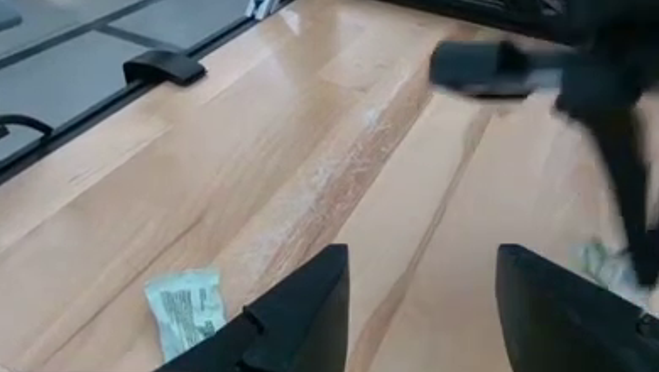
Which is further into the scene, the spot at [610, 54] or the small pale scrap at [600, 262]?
The small pale scrap at [600, 262]
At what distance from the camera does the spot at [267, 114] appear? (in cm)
Approx. 38.4 centimeters
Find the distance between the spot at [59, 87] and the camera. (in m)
Approx. 1.814 meters
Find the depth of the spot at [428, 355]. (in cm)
Approx. 23.9 centimeters
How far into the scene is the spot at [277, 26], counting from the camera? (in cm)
Approx. 50.2 centimeters
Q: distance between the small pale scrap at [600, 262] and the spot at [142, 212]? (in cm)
Approx. 24.8 centimeters
